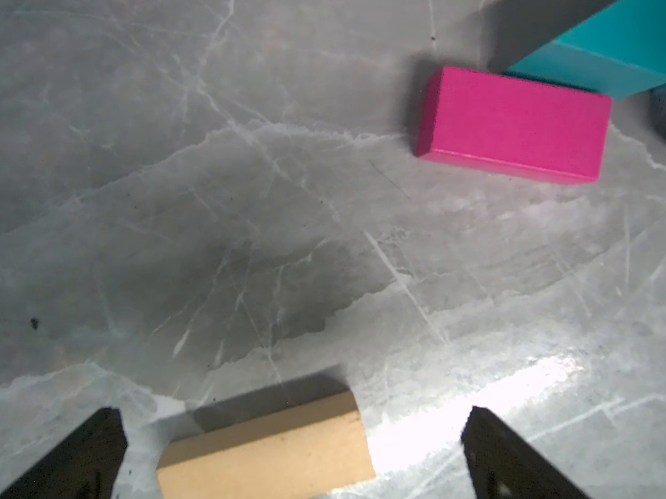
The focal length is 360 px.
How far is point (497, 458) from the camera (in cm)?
8.1
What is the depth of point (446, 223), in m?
0.139
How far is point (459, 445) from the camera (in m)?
0.141
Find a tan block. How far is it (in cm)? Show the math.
Pixel: (264, 465)
Edge pixels: (162, 493), (365, 434)
Size in the image = √((365 − 162)² + (493 − 434)²) = 211 px
Physical size ≈ 7.6 cm
Depth = focal length × physical size ÷ size in the image = 360 × 7.6 ÷ 211 = 13.0 cm
